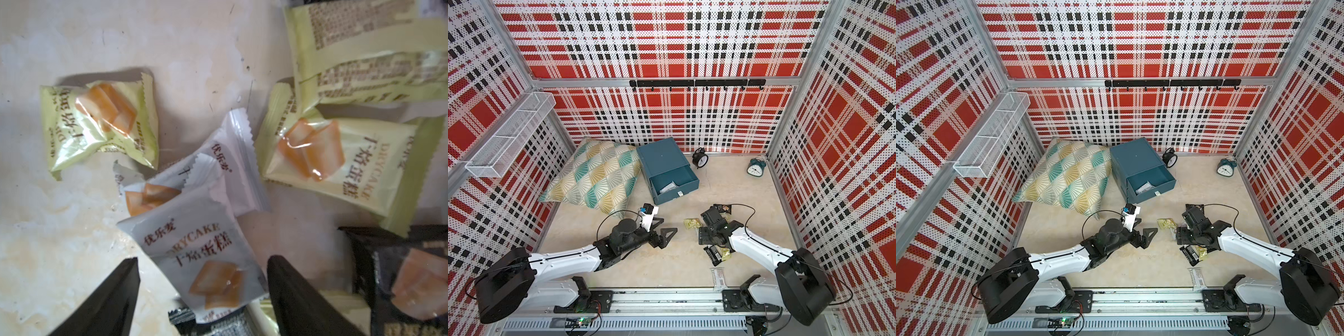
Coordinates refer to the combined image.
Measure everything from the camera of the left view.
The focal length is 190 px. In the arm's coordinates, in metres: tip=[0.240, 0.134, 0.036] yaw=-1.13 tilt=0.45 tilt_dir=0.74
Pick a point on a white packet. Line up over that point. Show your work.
White packet: at (192, 241)
Where the gripper would land: (201, 272)
Offset right in the image ≈ -0.004 m
Offset up in the image ≈ 0.017 m
Image right, in the arm's axes = (cos(yaw), sin(yaw)) = (cos(-1.13), sin(-1.13)) = (0.427, -0.904)
Image up, in the arm's axes = (-sin(yaw), cos(yaw)) = (0.904, 0.427)
Move = offset right · image right + offset up · image up = -0.004 · (0.427, -0.904) + 0.017 · (0.904, 0.427) = (0.014, 0.011) m
Target = tip + move = (0.240, 0.134) + (0.014, 0.011) = (0.254, 0.145) m
Length of the move = √(0.014² + 0.011²) = 0.018 m
Lined up before moving (within 0.02 m)? 0.018 < 0.02, so yes
